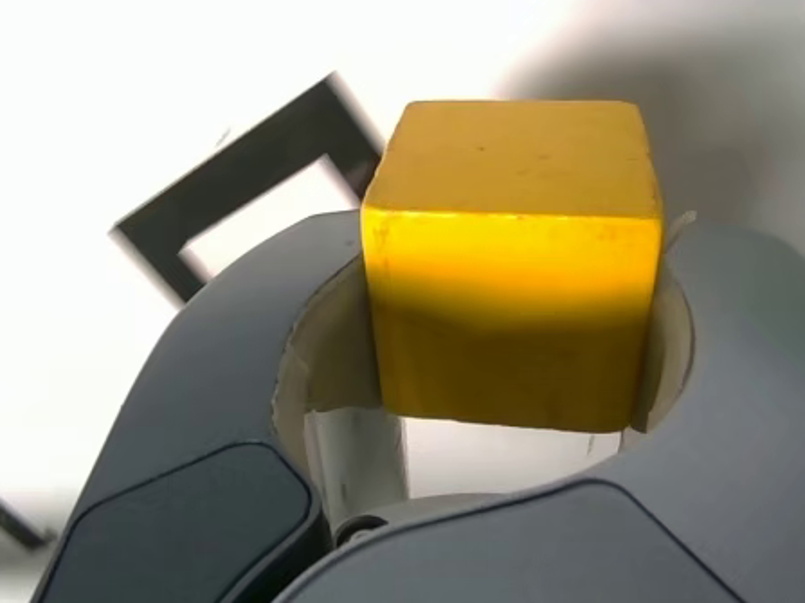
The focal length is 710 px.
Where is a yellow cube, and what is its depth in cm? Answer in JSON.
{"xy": [512, 260], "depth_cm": 9.3}
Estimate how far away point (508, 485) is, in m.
0.268
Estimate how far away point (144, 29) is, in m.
0.197
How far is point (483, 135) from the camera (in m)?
0.109
